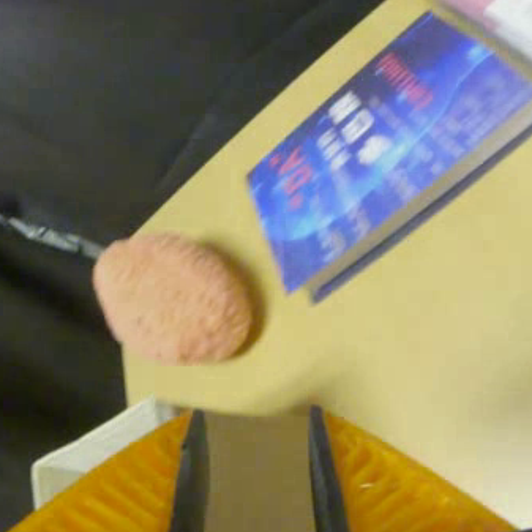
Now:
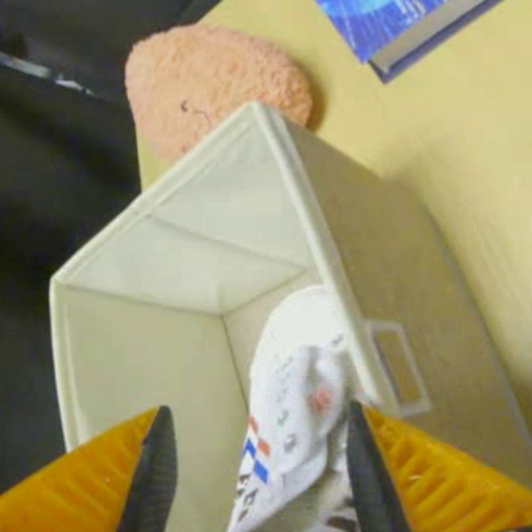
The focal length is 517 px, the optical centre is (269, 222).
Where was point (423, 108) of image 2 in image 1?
[343, 333]
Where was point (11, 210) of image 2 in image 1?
[24, 375]
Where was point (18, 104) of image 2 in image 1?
[17, 269]
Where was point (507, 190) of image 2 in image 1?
[403, 422]
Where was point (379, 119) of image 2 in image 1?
[307, 337]
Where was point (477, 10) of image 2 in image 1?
[394, 238]
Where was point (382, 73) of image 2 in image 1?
[311, 294]
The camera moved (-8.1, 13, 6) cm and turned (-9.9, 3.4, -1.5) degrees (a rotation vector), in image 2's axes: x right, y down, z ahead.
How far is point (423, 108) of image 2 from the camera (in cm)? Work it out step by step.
Same point in image 1: (343, 333)
Lens distortion: too large to triangulate
Depth ~ 36.6 cm
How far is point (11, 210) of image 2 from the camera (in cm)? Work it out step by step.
Same point in image 1: (24, 375)
Lens distortion: too large to triangulate
Depth ~ 57.4 cm
